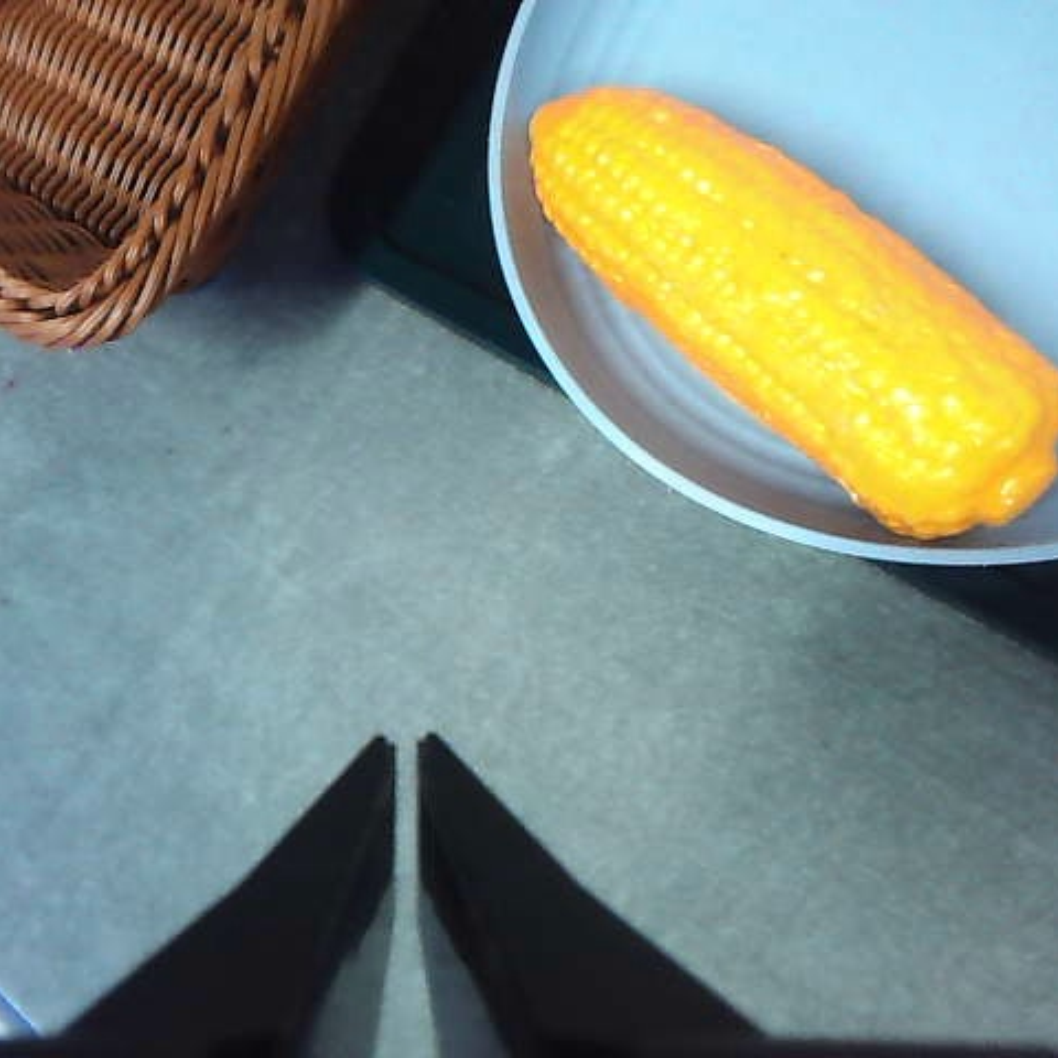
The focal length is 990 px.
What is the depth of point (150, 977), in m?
0.071
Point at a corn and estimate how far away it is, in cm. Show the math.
Location: (807, 307)
Opposite edges: (562, 99), (1032, 499)
Size in the image = √((1032 - 562)² + (499 - 99)²) = 617 px
Real size ≈ 13.3 cm
Depth = focal length · real size / size in the image = 990 · 13.3 / 617 = 21.3 cm
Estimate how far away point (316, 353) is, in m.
0.285
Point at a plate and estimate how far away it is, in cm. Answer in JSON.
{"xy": [944, 111], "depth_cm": 23.5}
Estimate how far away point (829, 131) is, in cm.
24.3
